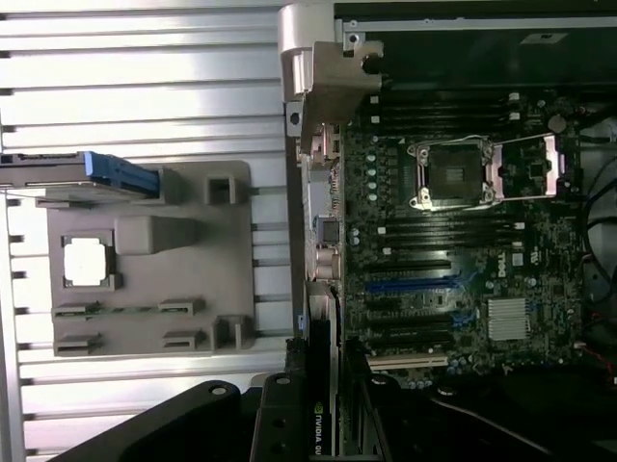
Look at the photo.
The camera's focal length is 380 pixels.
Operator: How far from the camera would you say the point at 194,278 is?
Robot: 41.9 cm
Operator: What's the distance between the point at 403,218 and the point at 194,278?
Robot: 23.7 cm
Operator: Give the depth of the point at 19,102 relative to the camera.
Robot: 41.5 cm
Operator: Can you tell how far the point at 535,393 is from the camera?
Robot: 35.7 cm
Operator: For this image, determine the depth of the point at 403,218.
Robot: 40.6 cm
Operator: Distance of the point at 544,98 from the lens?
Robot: 40.8 cm
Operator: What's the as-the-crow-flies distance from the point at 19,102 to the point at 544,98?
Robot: 57.6 cm
